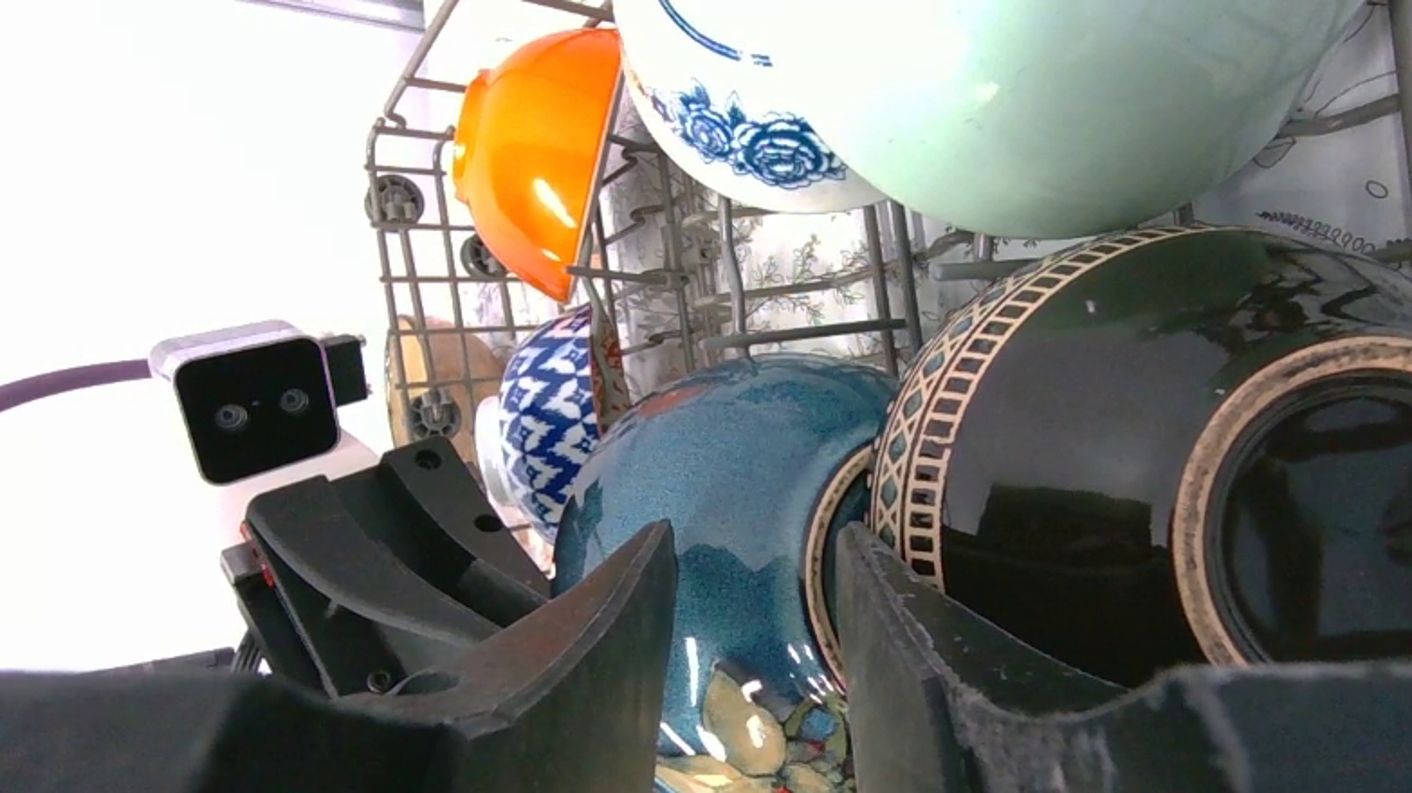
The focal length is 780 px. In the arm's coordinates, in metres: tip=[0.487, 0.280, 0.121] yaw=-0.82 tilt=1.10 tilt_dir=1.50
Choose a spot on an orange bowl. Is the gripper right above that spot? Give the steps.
Orange bowl: at (529, 136)
Going straight down, the gripper lands at: (779, 531)
Gap right in the image ≈ -0.185 m
Gap up in the image ≈ 0.110 m
Image right, in the arm's axes = (cos(yaw), sin(yaw)) = (cos(-0.82), sin(-0.82)) = (0.682, -0.731)
Image up, in the arm's axes = (-sin(yaw), cos(yaw)) = (0.731, 0.682)
Move = gap right · image right + gap up · image up = -0.185 · (0.682, -0.731) + 0.110 · (0.731, 0.682) = (-0.046, 0.210) m
Target = tip + move = (0.487, 0.280) + (-0.046, 0.210) = (0.441, 0.490) m
Length of the move = √((-0.046)² + 0.210²) = 0.215 m
Lined up (within 0.02 m)? 0.215 ≥ 0.02, so no
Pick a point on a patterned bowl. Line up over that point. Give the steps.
Patterned bowl: at (736, 455)
Going straight down, the gripper lands at: (779, 531)
Gap right in the image ≈ -0.015 m
Gap up in the image ≈ 0.012 m
Image right, in the arm's axes = (cos(yaw), sin(yaw)) = (cos(-0.82), sin(-0.82)) = (0.682, -0.731)
Image up, in the arm's axes = (-sin(yaw), cos(yaw)) = (0.731, 0.682)
Move = gap right · image right + gap up · image up = -0.015 · (0.682, -0.731) + 0.012 · (0.731, 0.682) = (-0.001, 0.019) m
Target = tip + move = (0.487, 0.280) + (-0.001, 0.019) = (0.486, 0.299) m
Length of the move = √((-0.001)² + 0.019²) = 0.019 m
Lined up to begin with (within 0.02 m)? 0.019 < 0.02, so yes
